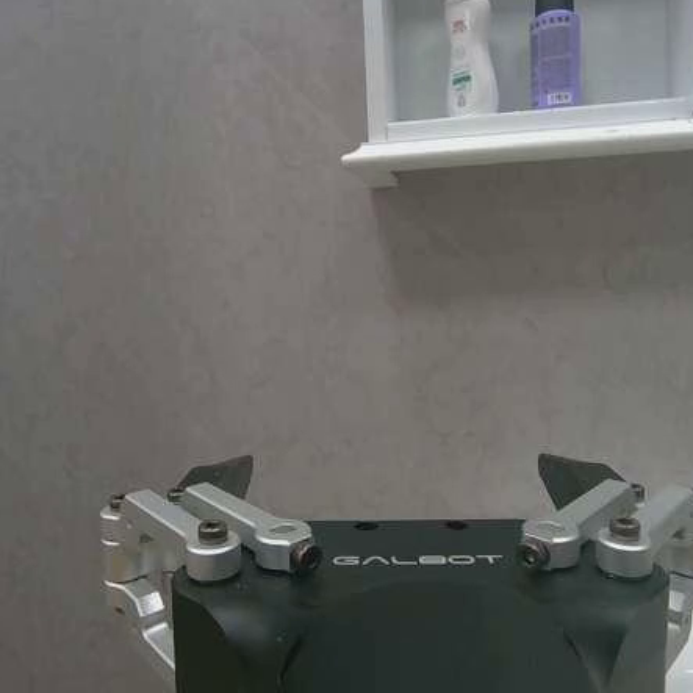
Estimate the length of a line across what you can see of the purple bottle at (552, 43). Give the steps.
Physical size ≈ 4.2 cm
Edges: (530, 44), (579, 43)
Size in pixels = sqrt((579 - 530)^2 + (44 - 43)^2) = 49 px
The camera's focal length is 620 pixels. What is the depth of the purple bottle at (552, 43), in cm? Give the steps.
Distance = focal length * physical size / size in pixels = 620 * 4.2 / 49 = 53.1 cm
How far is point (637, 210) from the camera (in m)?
0.61
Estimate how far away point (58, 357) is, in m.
0.77
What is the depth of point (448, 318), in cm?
66.4
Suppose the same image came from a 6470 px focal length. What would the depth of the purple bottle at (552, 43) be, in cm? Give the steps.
Distance = focal length * physical size / size in pixels = 6470 * 4.2 / 49 = 554.6 cm
